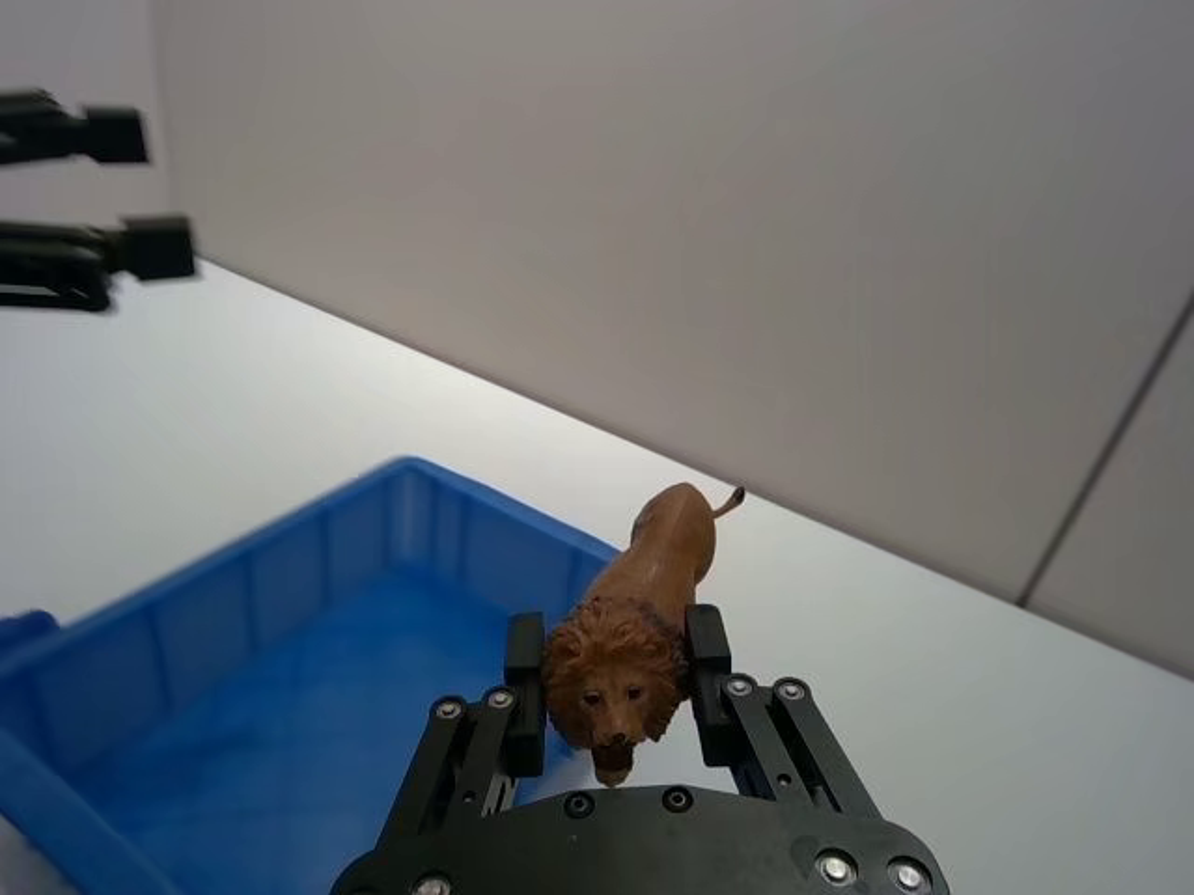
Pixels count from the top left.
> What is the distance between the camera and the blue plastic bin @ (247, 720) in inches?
13.3 inches
